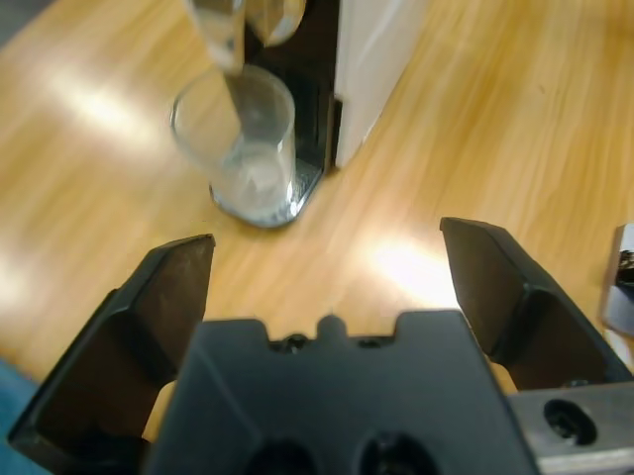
1. Is the point at column 43, row 329 more than 460 mm from where the picture was taken?
no
2. How much distance lies between the point at column 444, row 92 and the point at column 619, row 72, point to point? Report lengths in mm. No need to be exact. Number only.
246
3. In this image, which is closer: the point at column 444, row 92 or the point at column 168, row 226?
point at column 168, row 226
4. Is the separation between the point at column 158, row 293 and the camera under 60 mm?
no
5. Judge whether the point at column 619, row 72 lies more than 700 mm away from the camera.
no
6. Find the distance between the point at column 329, row 280 and the camera. Report lengths in mm. No need to be exact. Number only.
260
7. Next, the distance between the point at column 581, row 291 and the point at column 329, row 280. Report lengths in mm. No need to be exact. Number only.
235
